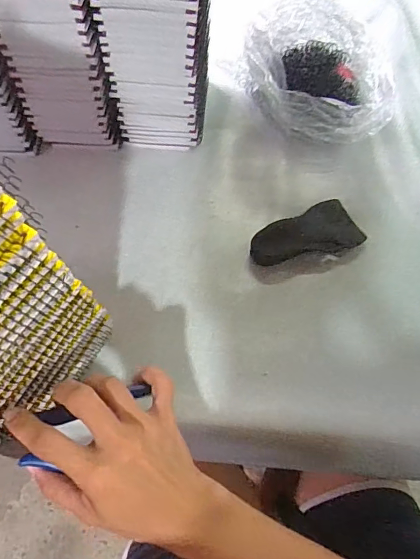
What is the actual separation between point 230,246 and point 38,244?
22.0 centimetres

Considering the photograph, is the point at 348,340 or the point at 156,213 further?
the point at 156,213

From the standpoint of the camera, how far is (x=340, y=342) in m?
0.387

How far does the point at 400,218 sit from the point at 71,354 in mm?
358

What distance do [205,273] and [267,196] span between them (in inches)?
4.79

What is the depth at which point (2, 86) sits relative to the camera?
424 mm

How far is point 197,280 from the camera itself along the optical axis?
42.1 cm

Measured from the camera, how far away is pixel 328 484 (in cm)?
48.7

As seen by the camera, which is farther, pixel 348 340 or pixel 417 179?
pixel 417 179

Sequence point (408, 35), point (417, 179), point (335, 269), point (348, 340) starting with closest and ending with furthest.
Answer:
point (348, 340) → point (335, 269) → point (417, 179) → point (408, 35)

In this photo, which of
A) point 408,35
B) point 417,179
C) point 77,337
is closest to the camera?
point 77,337

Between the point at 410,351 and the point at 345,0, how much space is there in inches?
20.00

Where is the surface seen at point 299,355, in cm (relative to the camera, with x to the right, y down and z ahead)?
(8.0, 6.9, 38.3)

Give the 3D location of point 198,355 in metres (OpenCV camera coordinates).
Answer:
(-0.010, 0.069, 0.386)

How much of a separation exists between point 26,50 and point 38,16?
40 millimetres

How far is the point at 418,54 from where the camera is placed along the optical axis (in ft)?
1.903

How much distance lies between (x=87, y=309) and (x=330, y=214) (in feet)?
0.850

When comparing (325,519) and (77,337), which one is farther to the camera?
(325,519)

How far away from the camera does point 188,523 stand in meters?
0.271

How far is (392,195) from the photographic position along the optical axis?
0.469m

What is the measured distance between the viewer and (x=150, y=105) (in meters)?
0.463

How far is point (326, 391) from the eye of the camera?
0.369 meters

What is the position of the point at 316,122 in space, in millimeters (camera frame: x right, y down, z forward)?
(107, -159, 430)
